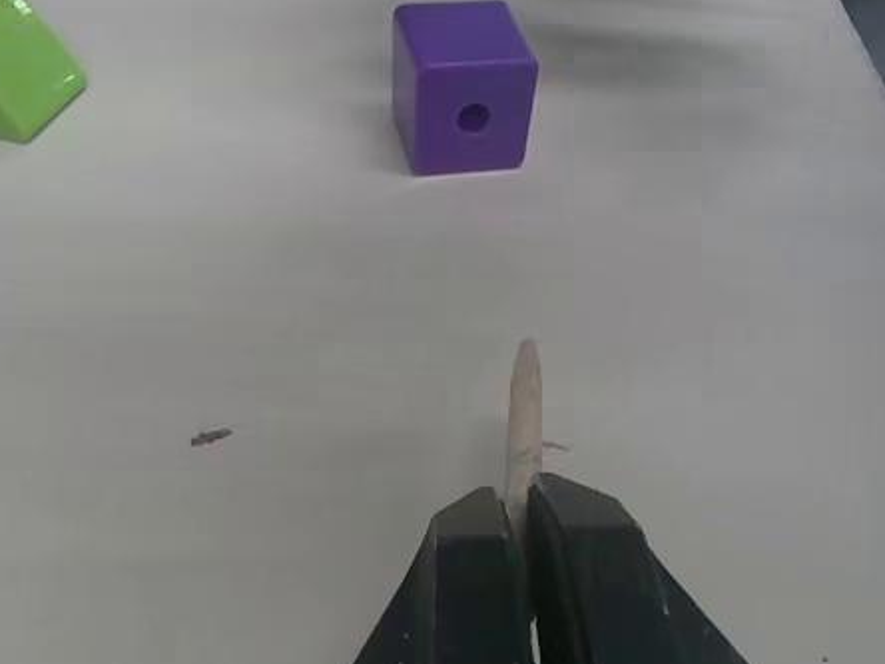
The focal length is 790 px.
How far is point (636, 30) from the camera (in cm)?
25.3
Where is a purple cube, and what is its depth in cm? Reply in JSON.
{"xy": [467, 70], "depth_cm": 17.4}
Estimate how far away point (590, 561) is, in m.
0.073
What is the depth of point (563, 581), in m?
0.072
